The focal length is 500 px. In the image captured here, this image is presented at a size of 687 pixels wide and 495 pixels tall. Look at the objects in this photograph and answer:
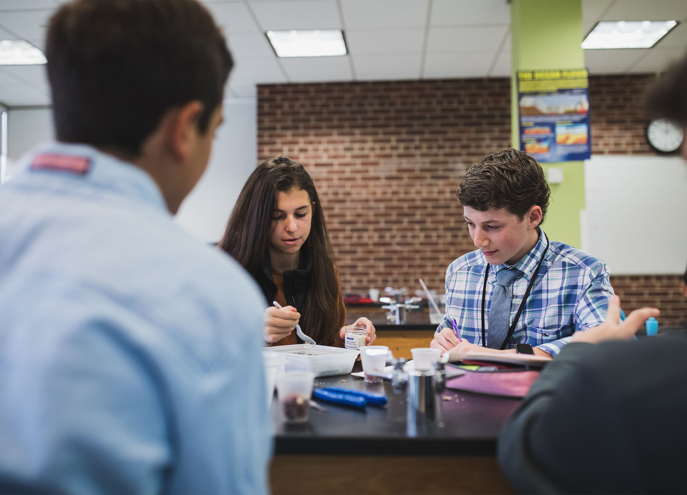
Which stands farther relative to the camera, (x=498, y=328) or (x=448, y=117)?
(x=448, y=117)

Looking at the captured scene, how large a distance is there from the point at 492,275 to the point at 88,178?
146 centimetres

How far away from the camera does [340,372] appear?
137cm

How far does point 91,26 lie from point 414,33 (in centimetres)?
381

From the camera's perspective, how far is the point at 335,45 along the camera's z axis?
4.19 m

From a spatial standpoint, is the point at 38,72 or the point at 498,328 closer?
the point at 498,328

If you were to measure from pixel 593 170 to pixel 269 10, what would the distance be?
3390 millimetres

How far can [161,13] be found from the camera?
1.84ft

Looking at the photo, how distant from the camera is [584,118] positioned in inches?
127

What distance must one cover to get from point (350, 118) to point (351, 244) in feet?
4.14

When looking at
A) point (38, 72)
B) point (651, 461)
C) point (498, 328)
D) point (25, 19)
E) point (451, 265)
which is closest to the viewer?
point (651, 461)

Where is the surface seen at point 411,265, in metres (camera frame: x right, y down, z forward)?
(0.68, 0.18, 4.99)

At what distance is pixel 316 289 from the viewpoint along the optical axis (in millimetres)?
1928

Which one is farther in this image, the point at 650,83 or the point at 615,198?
the point at 615,198

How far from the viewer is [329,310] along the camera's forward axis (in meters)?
1.89

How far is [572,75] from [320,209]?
2235 millimetres

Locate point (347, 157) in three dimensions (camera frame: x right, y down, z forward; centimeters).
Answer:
(4, -91, 504)

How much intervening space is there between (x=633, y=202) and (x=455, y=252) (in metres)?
1.77

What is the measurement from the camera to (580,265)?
1.54 m

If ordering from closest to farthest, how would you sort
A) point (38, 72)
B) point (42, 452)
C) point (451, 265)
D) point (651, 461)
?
point (42, 452) → point (651, 461) → point (451, 265) → point (38, 72)

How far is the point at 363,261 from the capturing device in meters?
5.03

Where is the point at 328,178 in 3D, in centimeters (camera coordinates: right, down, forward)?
(-15, -69, 503)

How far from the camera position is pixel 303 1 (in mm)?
3453
